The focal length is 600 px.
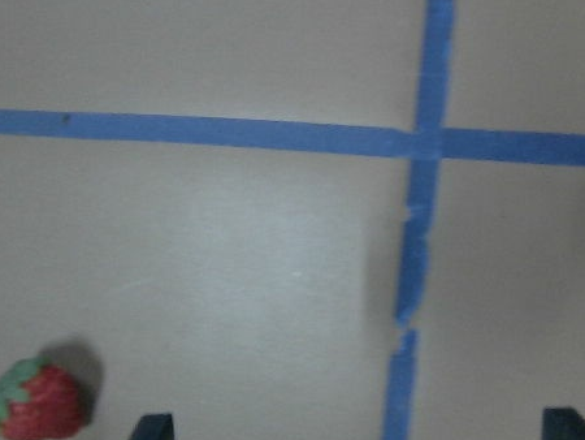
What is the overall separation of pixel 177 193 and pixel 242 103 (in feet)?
0.137

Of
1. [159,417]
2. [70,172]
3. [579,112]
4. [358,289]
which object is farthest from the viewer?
[70,172]

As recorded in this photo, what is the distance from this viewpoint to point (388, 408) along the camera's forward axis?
0.215 meters

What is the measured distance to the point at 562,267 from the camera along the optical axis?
7.63 inches

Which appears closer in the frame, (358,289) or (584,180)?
(584,180)

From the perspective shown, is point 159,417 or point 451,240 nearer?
point 159,417

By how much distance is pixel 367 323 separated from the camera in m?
0.213

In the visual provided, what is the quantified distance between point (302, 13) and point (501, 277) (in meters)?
0.112

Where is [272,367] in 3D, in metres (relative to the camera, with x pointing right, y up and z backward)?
(-0.007, -0.055, -0.225)

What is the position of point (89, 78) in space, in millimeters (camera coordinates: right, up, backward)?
(-78, 54, -231)

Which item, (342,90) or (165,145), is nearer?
(342,90)

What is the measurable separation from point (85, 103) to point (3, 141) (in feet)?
0.134

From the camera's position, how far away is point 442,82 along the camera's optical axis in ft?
0.645

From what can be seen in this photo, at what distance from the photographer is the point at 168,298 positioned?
0.233 meters

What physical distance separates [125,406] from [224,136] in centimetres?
11.6

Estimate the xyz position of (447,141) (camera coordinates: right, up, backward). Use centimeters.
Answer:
(5.1, 2.6, -19.8)

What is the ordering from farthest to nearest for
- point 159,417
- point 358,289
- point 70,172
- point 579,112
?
1. point 70,172
2. point 358,289
3. point 579,112
4. point 159,417

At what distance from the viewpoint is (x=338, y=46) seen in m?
0.204

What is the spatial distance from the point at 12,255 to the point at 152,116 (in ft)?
0.281

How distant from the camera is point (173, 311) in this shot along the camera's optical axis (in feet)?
0.765

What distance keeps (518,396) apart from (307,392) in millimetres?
73

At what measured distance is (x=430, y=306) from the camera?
0.678ft

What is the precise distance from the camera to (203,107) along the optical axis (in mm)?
220
